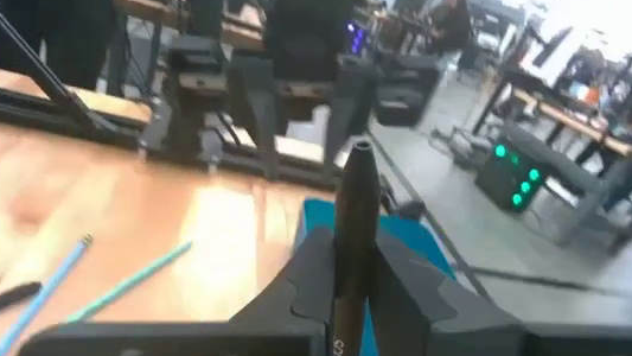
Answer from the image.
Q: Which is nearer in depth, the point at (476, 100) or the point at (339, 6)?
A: It's the point at (339, 6).
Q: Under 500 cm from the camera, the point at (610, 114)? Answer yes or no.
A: yes
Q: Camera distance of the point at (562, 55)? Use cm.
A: It's 351 cm away.
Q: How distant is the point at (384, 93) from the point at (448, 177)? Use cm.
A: Close to 340 cm.
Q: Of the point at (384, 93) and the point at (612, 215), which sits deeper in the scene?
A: I think the point at (612, 215).
